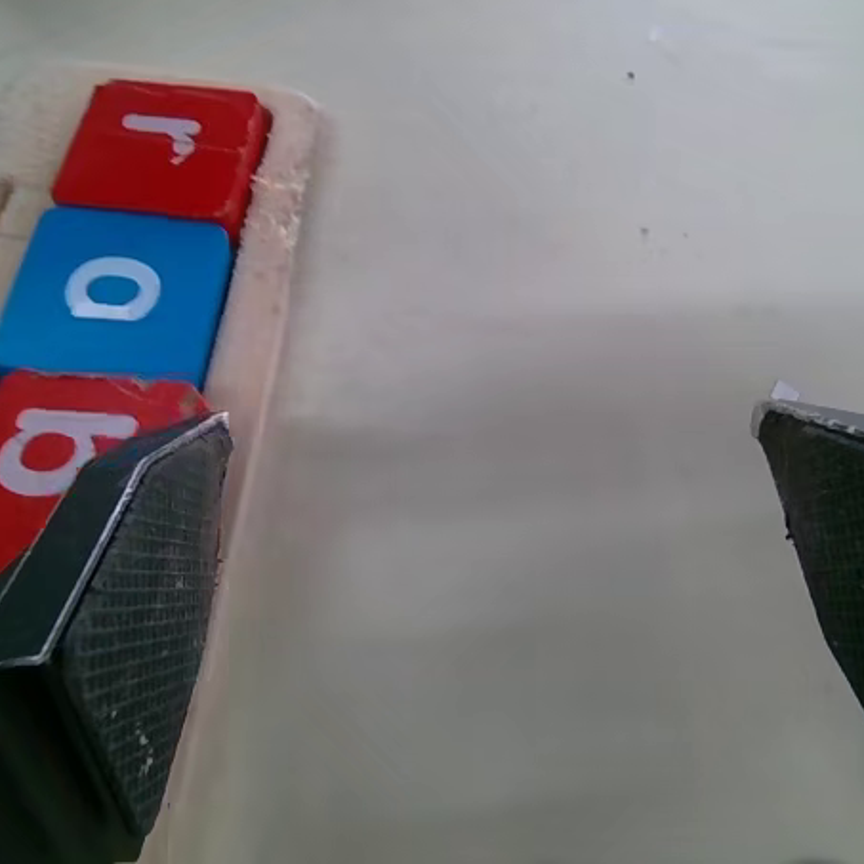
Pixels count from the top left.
| estimated width of the red tile @ <164, 149> | 3.3 cm |
| the blue block width | 3.4 cm |
